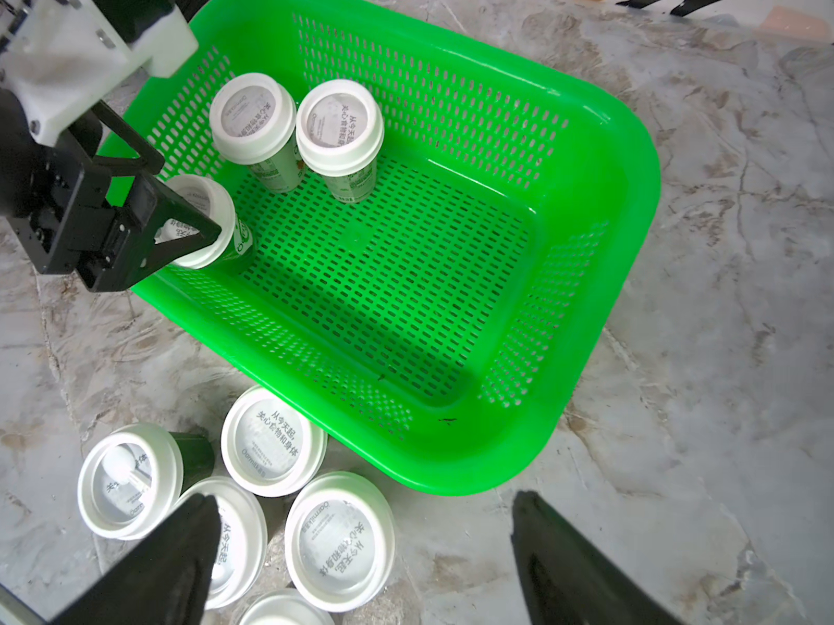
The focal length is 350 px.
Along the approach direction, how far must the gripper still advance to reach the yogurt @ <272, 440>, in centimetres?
approximately 11.7 centimetres
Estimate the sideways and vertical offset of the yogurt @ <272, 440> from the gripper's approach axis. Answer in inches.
2.6 inches left, 3.8 inches down
